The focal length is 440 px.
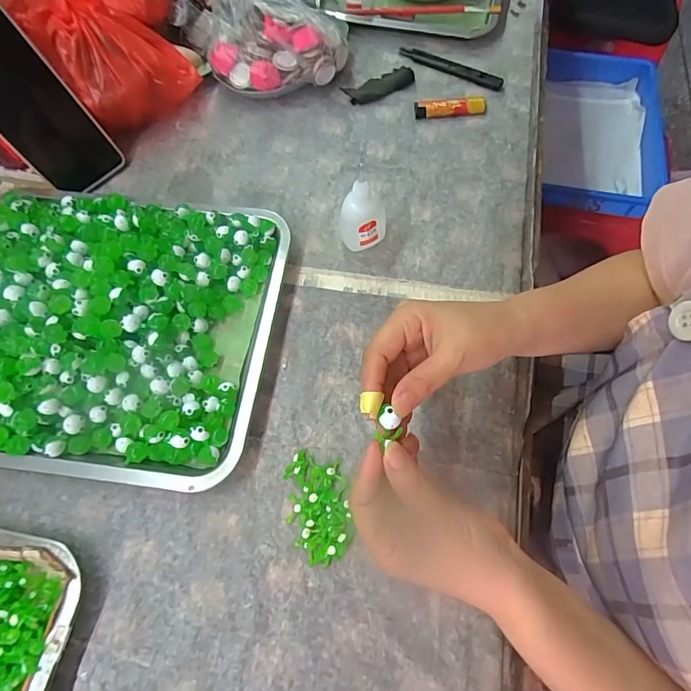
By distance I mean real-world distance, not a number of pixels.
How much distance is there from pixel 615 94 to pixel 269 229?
821 millimetres

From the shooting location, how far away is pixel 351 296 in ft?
1.357

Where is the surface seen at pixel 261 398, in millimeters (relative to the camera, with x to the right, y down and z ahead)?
(-71, 45, 385)

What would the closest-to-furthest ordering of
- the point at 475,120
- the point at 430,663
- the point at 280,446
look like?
the point at 430,663 < the point at 280,446 < the point at 475,120

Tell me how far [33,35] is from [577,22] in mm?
988

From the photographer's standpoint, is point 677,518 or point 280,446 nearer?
point 677,518

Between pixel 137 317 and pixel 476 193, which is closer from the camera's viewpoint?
pixel 137 317

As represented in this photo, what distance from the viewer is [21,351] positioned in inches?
14.02

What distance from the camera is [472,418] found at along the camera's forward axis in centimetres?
36.5

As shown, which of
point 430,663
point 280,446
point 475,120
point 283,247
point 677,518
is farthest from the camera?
point 475,120

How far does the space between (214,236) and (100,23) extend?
0.760 feet

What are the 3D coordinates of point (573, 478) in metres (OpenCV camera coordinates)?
(0.182, 0.105, 0.343)

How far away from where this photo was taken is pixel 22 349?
1.170 ft

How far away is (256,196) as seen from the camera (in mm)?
463

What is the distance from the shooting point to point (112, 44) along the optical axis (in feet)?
1.395

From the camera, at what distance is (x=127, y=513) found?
36.0 centimetres

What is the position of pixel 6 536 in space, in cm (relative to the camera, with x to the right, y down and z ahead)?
(-24.3, 13.6, 33.7)

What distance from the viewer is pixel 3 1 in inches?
17.81

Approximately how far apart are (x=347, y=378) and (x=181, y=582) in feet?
0.642

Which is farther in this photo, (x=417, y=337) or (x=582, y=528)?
(x=582, y=528)

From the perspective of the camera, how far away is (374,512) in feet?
0.879

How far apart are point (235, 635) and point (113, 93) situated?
0.495 metres

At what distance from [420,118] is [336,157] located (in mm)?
108
